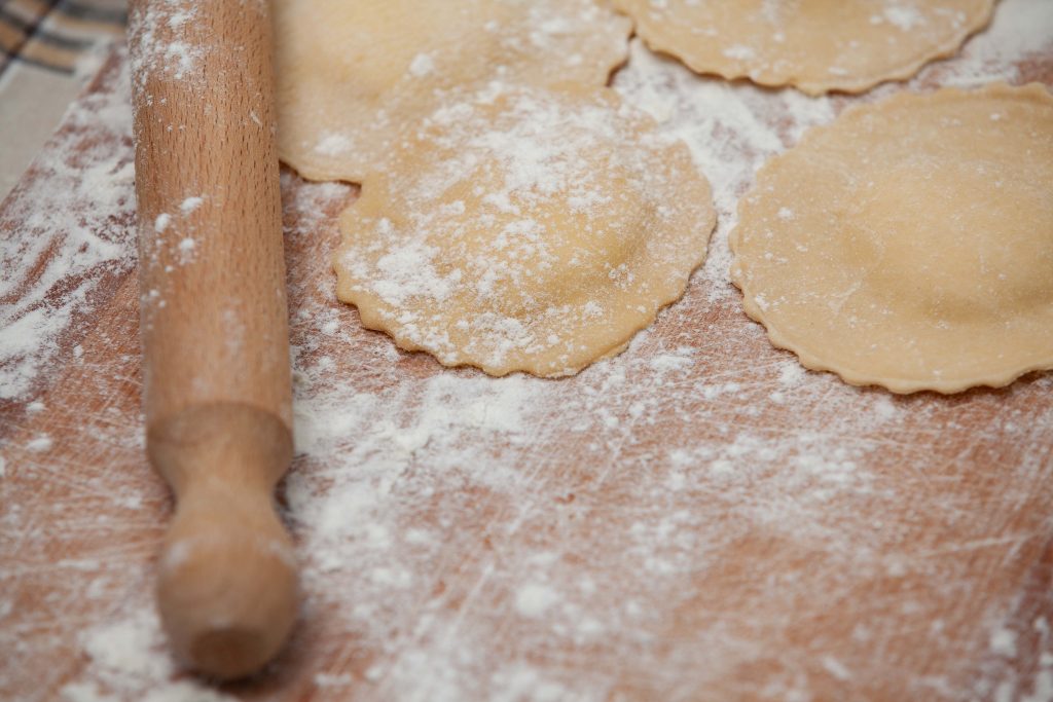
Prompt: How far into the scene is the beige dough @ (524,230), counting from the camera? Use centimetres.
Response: Approximately 39.5 centimetres

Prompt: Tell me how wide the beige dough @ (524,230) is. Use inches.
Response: Approximately 3.9 inches

